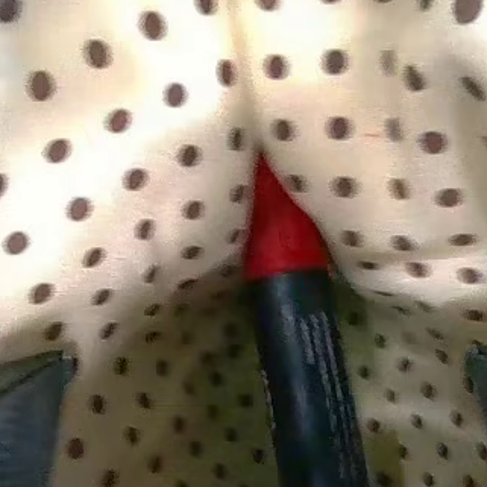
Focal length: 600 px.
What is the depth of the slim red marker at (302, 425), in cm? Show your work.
True size ≈ 1.7 cm
Edge pixels: (273, 431), (355, 416)
Size in pixels = sqrt((355 - 273)^2 + (431 - 416)^2) = 83 px
Distance from the camera = focal length * true size / size in pixels = 600 * 1.7 / 83 = 12.3 cm
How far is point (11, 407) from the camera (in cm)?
7.6
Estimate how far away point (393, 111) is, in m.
0.092
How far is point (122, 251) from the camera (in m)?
0.102
